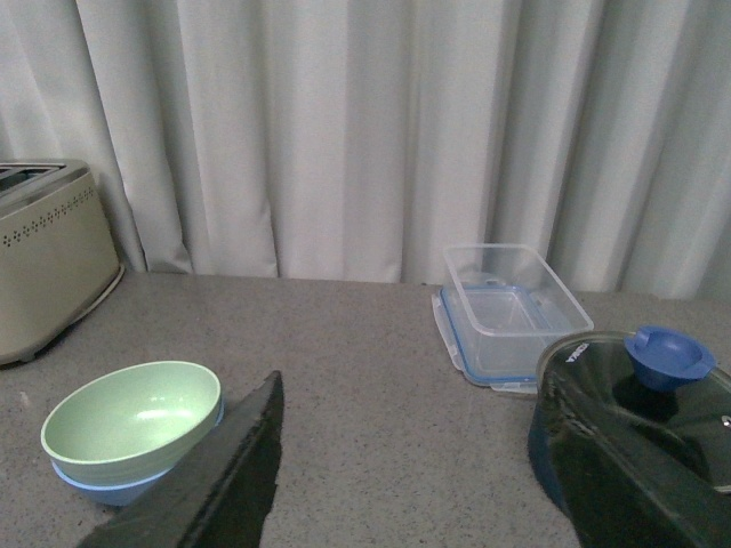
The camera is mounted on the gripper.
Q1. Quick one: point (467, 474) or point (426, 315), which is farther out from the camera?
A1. point (426, 315)

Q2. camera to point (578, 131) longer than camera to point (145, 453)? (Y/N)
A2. Y

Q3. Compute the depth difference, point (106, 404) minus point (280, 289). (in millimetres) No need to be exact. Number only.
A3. -260

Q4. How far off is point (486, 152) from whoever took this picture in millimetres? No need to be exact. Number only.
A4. 590

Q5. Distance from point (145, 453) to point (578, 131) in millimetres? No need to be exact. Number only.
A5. 617

